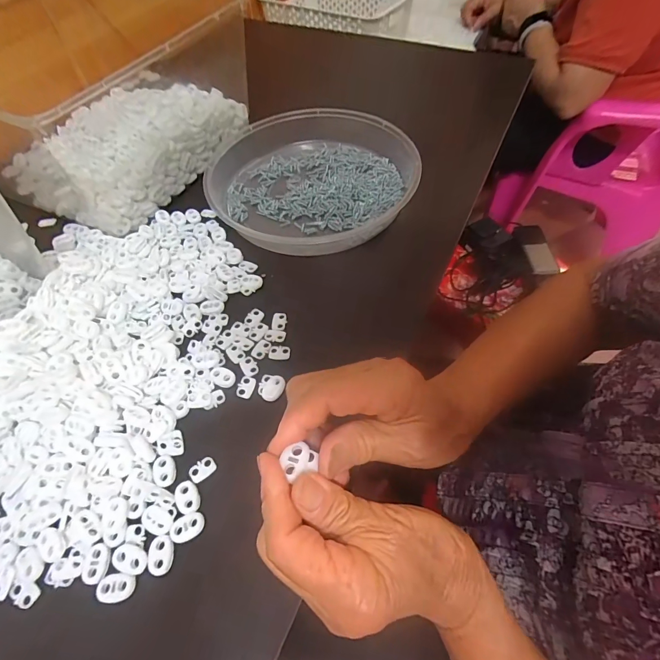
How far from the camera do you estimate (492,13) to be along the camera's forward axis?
3.028 feet

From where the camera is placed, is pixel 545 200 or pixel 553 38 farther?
pixel 545 200

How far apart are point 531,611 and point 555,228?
1.484m

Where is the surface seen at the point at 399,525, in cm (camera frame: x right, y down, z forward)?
(3.3, 9.4, 18.1)

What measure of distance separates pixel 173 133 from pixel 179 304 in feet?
0.667

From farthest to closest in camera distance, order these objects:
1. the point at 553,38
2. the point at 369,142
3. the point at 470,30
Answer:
the point at 470,30 > the point at 553,38 > the point at 369,142

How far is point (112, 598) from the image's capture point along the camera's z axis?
0.231m

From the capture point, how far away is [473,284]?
75.6 centimetres

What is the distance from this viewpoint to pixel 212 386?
311 millimetres

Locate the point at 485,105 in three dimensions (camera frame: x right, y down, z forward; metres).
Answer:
(0.326, -0.472, 0.792)

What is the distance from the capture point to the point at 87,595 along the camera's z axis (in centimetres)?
23.3

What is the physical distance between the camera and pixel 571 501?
259 mm

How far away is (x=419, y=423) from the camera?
0.205m

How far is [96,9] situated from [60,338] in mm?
550

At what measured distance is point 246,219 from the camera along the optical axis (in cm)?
42.8

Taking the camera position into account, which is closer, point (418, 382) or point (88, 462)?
point (418, 382)

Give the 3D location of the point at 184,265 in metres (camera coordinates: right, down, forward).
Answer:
(-0.146, -0.065, 0.380)

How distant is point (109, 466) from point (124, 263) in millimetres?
204

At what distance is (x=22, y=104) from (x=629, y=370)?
0.793m

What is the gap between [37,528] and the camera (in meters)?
0.250

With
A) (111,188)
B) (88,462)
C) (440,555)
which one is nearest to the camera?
(440,555)

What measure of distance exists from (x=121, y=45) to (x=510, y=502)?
836 millimetres

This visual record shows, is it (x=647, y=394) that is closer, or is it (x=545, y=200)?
(x=647, y=394)
